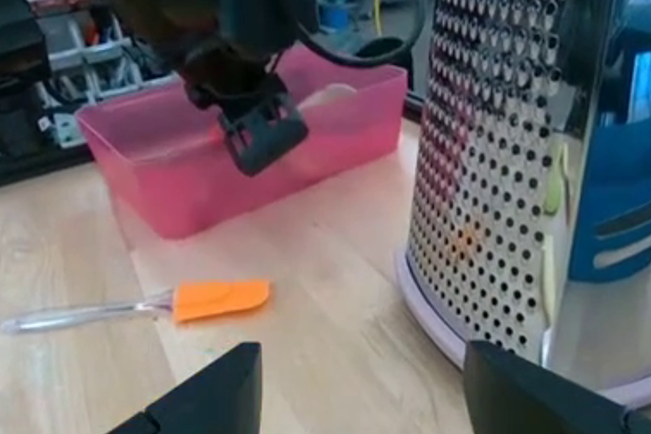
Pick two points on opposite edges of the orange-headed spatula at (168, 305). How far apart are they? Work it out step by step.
Physical size ~ 15.3 cm
Edges: (27, 332), (269, 286)
Apparent size = sqrt((269 - 27)**2 + (332 - 286)**2) = 246 px
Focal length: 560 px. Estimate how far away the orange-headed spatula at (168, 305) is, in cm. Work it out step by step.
Depth = focal length * physical size / apparent size = 560 * 15.3 / 246 = 34.8 cm
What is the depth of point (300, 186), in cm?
45.0
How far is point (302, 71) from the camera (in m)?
0.584
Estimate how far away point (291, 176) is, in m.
0.442
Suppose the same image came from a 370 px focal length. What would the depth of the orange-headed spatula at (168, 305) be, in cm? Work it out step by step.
Depth = focal length * physical size / apparent size = 370 * 15.3 / 246 = 23.0 cm
